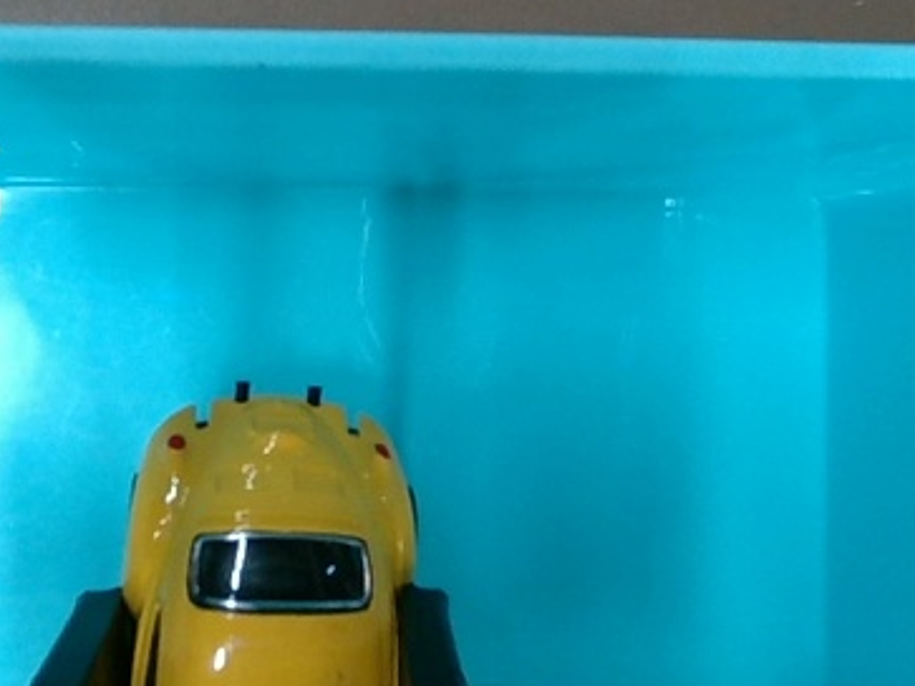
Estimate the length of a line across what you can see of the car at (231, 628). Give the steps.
Actual span ≈ 3.9 cm
Edges: (137, 622), (399, 641)
Apparent span = √((399 − 137)² + (641 − 622)²) = 263 px
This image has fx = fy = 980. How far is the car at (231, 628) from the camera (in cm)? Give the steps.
Distance = focal length × actual span / apparent span = 980 × 3.9 / 263 = 14.5 cm
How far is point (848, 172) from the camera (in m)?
0.202
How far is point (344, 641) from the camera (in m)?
0.139
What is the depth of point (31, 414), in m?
0.205
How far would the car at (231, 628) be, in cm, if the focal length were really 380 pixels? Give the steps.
Distance = focal length × actual span / apparent span = 380 × 3.9 / 263 = 5.6 cm
